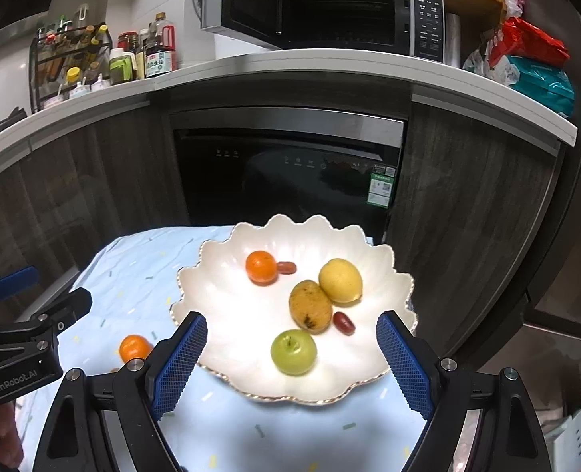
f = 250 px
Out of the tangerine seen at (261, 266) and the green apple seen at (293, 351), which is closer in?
the green apple

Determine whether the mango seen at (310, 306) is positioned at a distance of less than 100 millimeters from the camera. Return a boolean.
false

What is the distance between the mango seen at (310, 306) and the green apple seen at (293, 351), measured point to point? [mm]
65 millimeters

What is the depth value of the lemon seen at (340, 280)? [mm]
293 millimeters

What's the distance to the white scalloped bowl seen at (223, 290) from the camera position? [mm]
326 millimeters

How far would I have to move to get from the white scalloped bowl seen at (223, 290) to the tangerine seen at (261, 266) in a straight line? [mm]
63 millimeters

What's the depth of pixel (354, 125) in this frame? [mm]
401 millimeters

